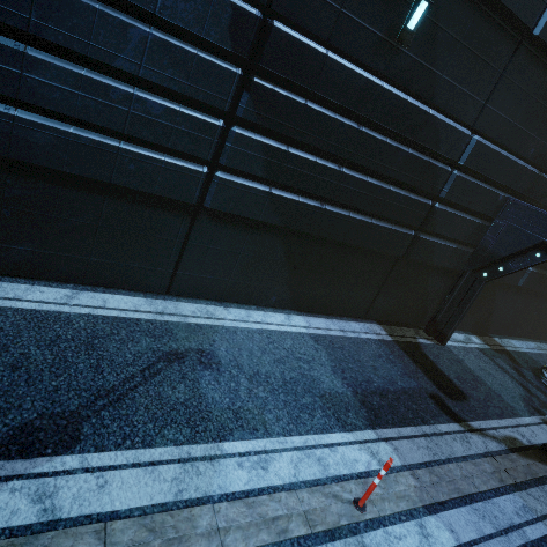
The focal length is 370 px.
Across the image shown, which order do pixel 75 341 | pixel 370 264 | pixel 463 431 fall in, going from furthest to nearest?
pixel 370 264 → pixel 463 431 → pixel 75 341

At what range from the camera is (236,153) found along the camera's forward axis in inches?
274

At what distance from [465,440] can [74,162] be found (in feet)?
30.9

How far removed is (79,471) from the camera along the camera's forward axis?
15.2 ft

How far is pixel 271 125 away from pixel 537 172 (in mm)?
8514

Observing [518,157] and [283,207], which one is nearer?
[283,207]

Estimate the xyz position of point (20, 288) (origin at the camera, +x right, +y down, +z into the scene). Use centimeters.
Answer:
(-459, 24, 682)

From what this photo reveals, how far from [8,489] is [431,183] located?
9.66m

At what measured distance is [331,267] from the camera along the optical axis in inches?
385

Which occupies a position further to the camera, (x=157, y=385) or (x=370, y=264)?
(x=370, y=264)

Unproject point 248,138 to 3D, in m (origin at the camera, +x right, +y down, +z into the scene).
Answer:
(-0.48, -2.62, 6.89)

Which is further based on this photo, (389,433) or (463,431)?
(463,431)

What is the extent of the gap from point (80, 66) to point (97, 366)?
4665mm

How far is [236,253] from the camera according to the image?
333 inches

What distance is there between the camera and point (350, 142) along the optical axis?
25.4ft

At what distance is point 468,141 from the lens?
29.8 ft

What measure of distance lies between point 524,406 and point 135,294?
10803 mm

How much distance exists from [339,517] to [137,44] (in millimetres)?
7559

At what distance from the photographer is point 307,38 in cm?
635

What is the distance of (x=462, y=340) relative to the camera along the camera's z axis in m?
13.1

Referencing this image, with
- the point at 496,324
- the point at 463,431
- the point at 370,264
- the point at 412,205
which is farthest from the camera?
the point at 496,324

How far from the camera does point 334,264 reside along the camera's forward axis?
9760mm

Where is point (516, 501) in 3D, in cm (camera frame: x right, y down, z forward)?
(451, 417, 724)
